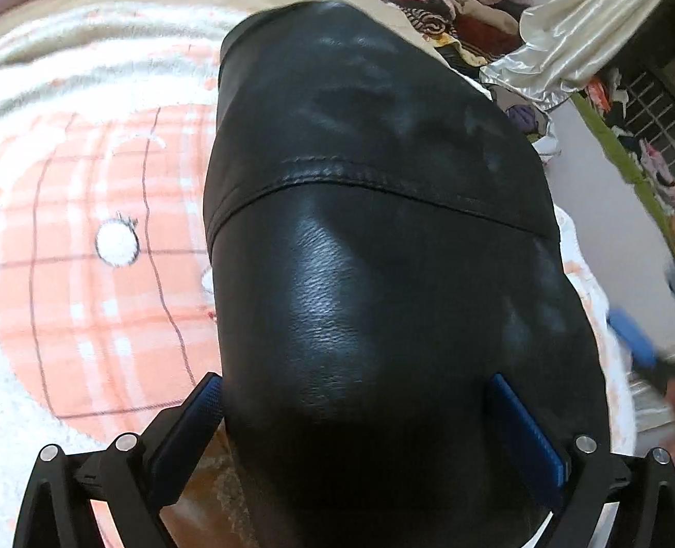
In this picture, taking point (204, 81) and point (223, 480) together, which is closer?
point (223, 480)

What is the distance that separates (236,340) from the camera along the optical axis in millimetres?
92

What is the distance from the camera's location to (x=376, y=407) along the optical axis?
0.082m

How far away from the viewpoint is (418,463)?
0.082 metres

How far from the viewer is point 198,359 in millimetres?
134

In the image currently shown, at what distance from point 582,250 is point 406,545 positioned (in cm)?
174.4

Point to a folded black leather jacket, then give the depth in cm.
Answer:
(385, 282), 9.3 cm

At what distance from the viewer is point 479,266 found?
112 mm

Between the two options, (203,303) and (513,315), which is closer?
(513,315)

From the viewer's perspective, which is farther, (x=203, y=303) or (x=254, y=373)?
(x=203, y=303)

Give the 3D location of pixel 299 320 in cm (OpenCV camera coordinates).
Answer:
(-1.0, 1.3, 8.5)

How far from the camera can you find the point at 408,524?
0.075 meters

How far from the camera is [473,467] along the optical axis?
0.087 metres

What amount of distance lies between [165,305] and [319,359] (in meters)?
0.097

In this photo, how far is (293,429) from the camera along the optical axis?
3.05 inches

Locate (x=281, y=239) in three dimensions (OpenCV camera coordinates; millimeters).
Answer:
(-16, -10, 91)

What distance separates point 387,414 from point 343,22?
0.179 meters

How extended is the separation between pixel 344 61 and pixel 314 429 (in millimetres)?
141
